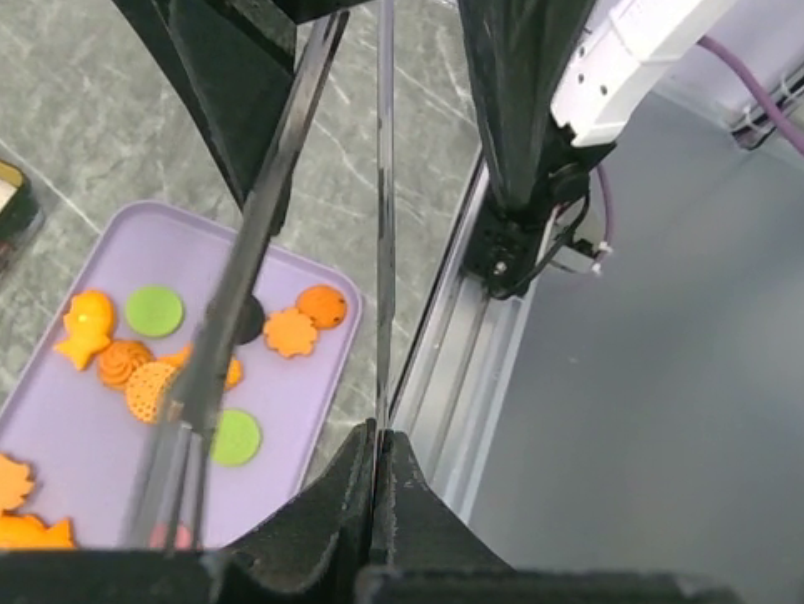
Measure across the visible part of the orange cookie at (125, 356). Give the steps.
True span ≈ 4.1 cm
Edge pixels: (101, 381), (140, 342)
Apparent span = √((140 - 101)² + (381 - 342)²) = 55 px
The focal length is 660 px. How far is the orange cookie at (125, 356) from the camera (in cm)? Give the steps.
Distance from the camera = focal length · true span / apparent span = 660 · 4.1 / 55 = 49.2 cm
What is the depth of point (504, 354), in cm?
60.5
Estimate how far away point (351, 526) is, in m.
0.090
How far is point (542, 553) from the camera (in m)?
0.552
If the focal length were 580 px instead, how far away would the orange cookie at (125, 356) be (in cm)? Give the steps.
Distance from the camera = focal length · true span / apparent span = 580 · 4.1 / 55 = 43.2 cm
